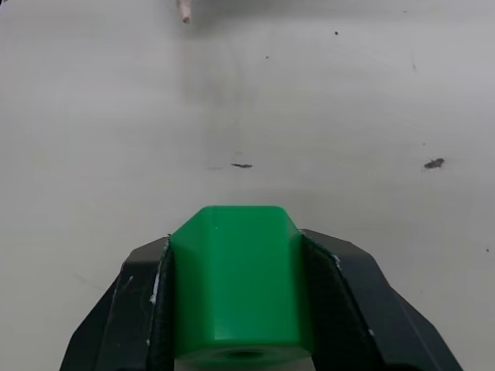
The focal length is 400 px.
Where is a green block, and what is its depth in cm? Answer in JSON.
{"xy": [239, 286], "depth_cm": 7.5}
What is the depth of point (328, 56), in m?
0.152
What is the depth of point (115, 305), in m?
0.068
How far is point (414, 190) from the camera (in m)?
0.120
